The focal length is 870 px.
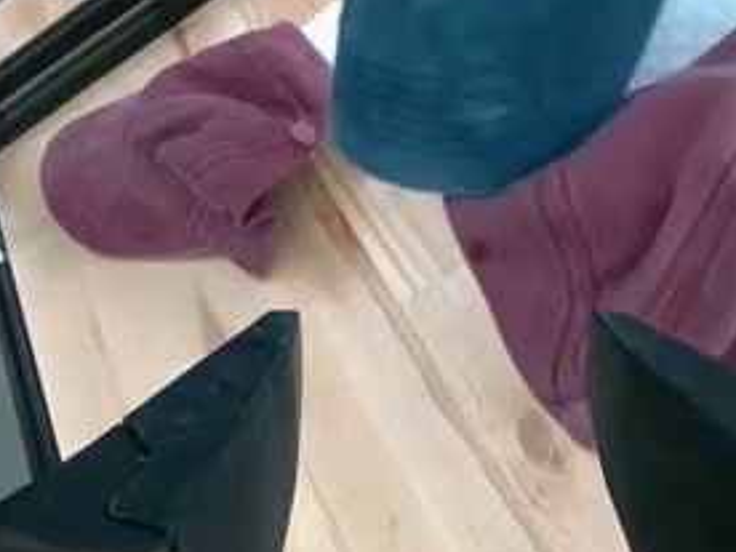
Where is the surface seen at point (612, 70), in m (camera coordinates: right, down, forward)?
(0.087, -0.073, 0.299)

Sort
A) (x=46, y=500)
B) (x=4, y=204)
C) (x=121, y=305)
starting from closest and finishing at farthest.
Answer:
(x=46, y=500) → (x=121, y=305) → (x=4, y=204)

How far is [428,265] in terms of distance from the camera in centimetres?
50.0

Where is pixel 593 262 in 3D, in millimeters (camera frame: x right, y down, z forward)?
(70, -5, 266)

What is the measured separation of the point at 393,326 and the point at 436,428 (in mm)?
65

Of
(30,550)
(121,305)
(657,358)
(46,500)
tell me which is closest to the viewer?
(30,550)

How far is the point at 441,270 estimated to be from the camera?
0.495 metres

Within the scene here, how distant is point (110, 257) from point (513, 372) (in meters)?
0.297

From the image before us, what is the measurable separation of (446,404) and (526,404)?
42 mm

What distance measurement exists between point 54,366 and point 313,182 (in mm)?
209

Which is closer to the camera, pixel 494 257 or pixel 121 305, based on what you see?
pixel 494 257

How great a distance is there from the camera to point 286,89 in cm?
54.4

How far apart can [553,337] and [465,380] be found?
18.8cm

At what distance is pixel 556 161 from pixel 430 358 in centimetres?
20.3

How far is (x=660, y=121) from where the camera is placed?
258 mm

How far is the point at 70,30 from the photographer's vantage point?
0.694 meters

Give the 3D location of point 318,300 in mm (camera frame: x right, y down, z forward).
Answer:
(-29, 13, 518)

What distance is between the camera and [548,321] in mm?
278

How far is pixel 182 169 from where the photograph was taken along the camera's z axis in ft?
1.678

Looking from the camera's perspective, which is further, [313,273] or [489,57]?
[313,273]

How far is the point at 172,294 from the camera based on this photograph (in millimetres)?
561

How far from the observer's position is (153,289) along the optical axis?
56.9 centimetres

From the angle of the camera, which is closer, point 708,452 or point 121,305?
point 708,452
